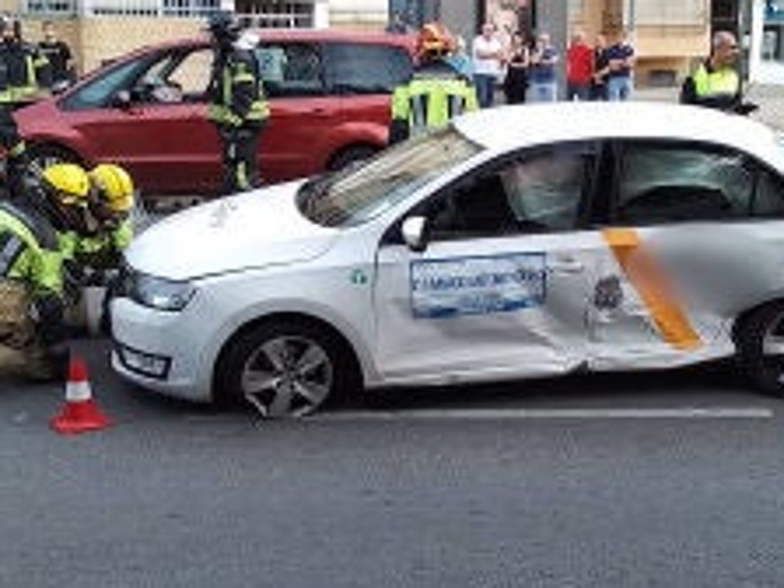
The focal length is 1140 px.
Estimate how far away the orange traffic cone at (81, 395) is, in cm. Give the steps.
Edge pixels: (79, 356), (79, 433)
Actual size: about 35.3 cm
Size in the image = 433 - 356 = 77 px
Distance = focal length * actual size / size in the image = 1140 * 35.3 / 77 = 522.6 cm
